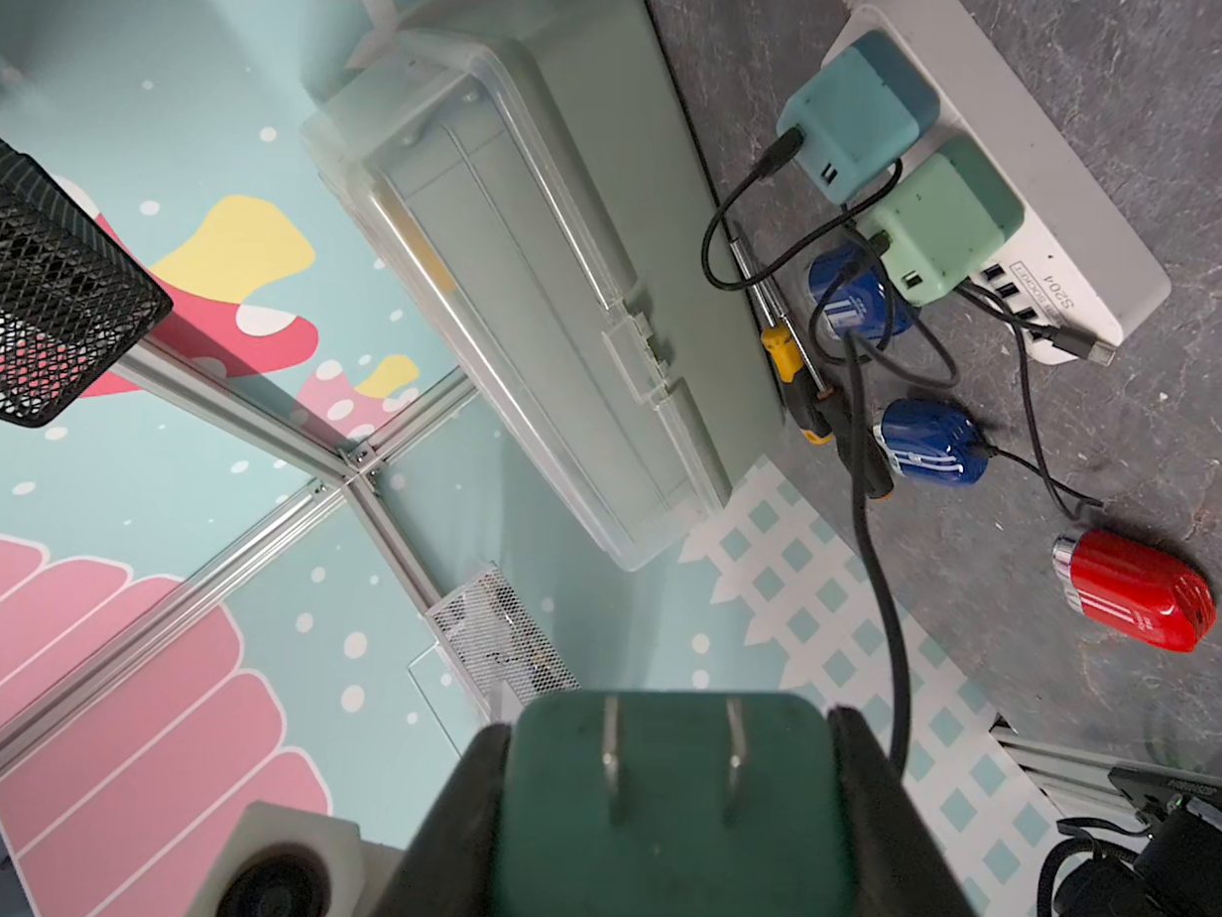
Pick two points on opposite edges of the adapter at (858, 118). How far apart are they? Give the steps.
True size ~ 4.1 cm
Opposite edges: (819, 72), (894, 159)
Size in the image = sqrt((894 - 819)**2 + (159 - 72)**2) = 115 px
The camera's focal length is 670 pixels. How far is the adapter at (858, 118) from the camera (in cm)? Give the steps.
Depth = focal length * true size / size in the image = 670 * 4.1 / 115 = 23.9 cm
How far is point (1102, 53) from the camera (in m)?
0.227
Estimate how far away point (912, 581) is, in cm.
67.8
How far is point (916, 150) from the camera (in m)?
0.267
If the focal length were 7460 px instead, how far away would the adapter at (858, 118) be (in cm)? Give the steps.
Depth = focal length * true size / size in the image = 7460 * 4.1 / 115 = 266.0 cm
